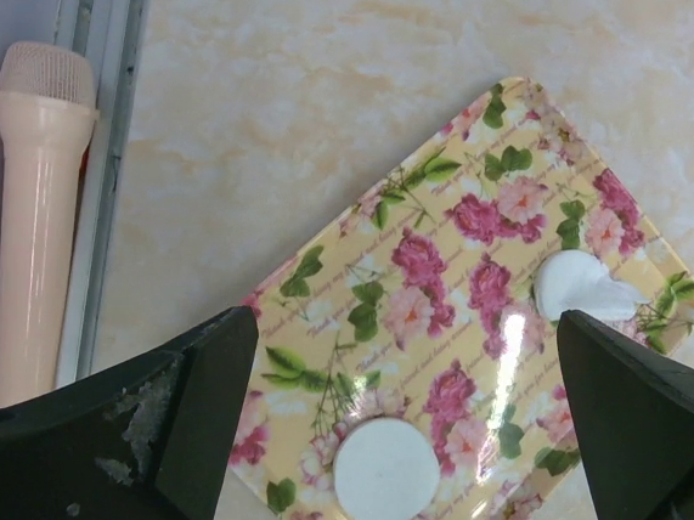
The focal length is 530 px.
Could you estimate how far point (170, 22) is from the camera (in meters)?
0.32

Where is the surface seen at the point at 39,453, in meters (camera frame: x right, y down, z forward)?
(-0.037, 0.023, 0.067)

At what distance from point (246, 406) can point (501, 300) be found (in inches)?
6.58

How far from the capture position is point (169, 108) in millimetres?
318

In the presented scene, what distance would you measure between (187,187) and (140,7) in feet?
0.38

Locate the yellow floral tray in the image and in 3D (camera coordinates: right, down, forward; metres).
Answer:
(426, 256), at (0.050, -0.002, 0.325)

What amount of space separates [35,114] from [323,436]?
0.23 metres

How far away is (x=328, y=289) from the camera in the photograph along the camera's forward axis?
1.042 feet

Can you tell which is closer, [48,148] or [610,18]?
[48,148]

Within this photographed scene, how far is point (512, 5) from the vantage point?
1.154 ft

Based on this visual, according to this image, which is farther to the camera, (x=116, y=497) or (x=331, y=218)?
(x=331, y=218)

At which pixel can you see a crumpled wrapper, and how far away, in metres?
(581, 288), 0.330 metres

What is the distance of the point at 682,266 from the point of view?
0.34 meters

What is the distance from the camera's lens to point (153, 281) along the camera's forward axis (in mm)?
309

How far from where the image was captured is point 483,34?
347mm

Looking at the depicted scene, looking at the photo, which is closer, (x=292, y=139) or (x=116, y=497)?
(x=116, y=497)

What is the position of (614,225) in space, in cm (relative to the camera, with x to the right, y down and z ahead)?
(18.5, -2.4, 34.5)

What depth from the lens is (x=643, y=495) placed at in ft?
0.30

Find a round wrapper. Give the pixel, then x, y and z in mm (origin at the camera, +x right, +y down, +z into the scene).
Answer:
[387,470], at (24, 124, 308)

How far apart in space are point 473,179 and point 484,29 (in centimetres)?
10.6
